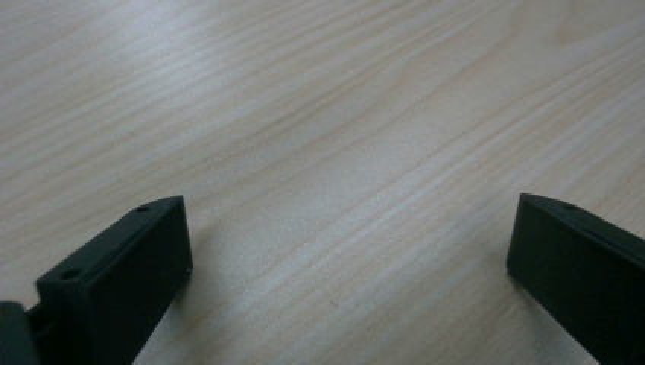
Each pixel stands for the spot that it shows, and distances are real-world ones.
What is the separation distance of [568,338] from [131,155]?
0.146 metres

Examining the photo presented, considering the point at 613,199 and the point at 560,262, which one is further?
the point at 613,199

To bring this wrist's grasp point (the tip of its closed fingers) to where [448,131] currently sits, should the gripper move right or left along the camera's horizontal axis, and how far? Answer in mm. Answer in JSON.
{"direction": "right", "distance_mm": 38}

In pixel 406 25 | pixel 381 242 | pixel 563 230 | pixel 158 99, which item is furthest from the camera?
pixel 406 25

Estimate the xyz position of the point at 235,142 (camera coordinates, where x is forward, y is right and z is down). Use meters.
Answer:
(0.122, -0.032, -0.015)

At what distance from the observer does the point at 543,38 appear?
0.147 m

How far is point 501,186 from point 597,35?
0.098 m

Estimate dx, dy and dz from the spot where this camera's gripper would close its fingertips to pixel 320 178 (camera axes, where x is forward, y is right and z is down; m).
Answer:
(0.002, -0.010, -0.009)

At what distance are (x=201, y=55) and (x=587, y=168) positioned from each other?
0.157 m

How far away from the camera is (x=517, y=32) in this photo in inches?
5.86

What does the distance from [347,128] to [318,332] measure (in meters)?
0.071

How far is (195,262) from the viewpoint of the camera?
0.102 meters

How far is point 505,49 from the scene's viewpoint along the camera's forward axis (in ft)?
0.473

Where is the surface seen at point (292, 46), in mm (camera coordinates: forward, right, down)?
(144, -13, -59)

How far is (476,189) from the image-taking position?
114mm

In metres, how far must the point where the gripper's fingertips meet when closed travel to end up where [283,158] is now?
0.029

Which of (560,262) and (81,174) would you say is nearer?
(560,262)

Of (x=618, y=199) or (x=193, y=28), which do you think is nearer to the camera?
(x=618, y=199)

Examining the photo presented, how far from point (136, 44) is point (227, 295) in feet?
0.383

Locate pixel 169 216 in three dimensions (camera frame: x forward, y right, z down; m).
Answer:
(0.076, -0.035, 0.008)

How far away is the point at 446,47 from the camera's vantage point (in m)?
0.144

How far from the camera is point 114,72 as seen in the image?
5.35 inches

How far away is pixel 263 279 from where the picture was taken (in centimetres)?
10.0

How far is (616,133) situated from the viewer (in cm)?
12.5

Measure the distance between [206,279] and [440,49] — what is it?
13.1cm

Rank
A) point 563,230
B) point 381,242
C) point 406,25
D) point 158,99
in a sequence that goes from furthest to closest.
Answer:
1. point 406,25
2. point 158,99
3. point 381,242
4. point 563,230

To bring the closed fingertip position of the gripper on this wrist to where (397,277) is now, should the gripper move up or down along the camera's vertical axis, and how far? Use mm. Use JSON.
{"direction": "down", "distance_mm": 22}
